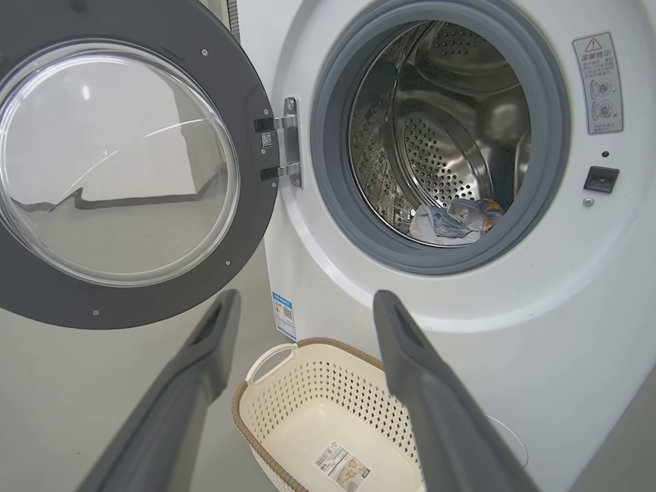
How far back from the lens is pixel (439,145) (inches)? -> About 26.9 inches.
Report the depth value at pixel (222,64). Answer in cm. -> Depth: 41.0 centimeters.
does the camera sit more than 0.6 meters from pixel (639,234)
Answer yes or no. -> No
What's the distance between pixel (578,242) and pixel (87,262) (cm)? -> Somewhere around 54.6 centimeters.
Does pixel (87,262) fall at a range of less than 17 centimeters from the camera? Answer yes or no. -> No
